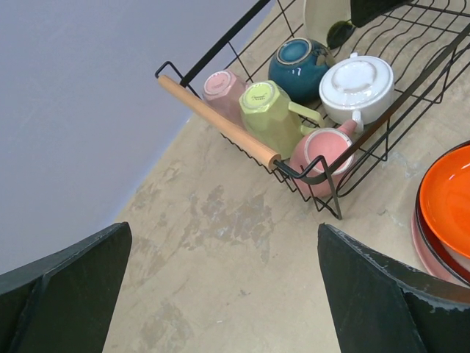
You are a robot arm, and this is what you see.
Would panning the wrist camera slightly right bring the white mug seen at (x=356, y=88) nearer the image centre? Yes
If you're looking at the white mug seen at (x=356, y=88) in the image and want to look at the yellow-green mug seen at (x=272, y=121) next, which way do you shift your gaze, left or right? Left
